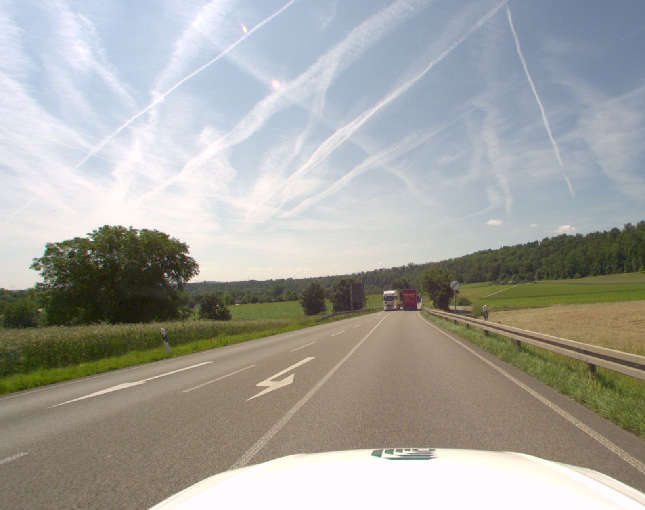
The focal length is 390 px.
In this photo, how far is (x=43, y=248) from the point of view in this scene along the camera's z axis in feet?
192

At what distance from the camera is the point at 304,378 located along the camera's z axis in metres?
7.88

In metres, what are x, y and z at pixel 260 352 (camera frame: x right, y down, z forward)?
(-1.90, 3.21, 13.23)

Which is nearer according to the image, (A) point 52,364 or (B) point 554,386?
(B) point 554,386

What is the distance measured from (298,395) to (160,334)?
13.0 meters

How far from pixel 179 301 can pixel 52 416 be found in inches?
2264

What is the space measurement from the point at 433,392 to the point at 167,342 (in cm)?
1438

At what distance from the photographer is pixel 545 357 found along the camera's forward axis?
812 centimetres

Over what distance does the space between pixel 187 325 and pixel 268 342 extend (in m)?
4.40

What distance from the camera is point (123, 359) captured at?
12.8 meters

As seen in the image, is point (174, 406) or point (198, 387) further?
point (198, 387)

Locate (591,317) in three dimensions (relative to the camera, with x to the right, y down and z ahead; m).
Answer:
(41.68, 9.28, 53.33)

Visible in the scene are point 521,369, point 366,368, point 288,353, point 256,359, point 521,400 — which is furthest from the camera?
point 288,353

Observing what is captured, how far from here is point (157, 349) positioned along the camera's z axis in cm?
1489

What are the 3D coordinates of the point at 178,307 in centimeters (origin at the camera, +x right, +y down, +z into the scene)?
(-1980, 771, 6080)

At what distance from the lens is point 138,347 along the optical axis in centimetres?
1622

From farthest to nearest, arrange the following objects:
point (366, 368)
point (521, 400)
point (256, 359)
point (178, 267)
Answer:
point (178, 267), point (256, 359), point (366, 368), point (521, 400)

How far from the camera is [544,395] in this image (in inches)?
212

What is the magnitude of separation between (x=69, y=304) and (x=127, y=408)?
188 ft

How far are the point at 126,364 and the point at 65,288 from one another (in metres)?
57.6

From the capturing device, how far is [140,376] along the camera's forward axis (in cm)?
1000

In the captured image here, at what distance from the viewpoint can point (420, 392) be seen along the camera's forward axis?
238 inches
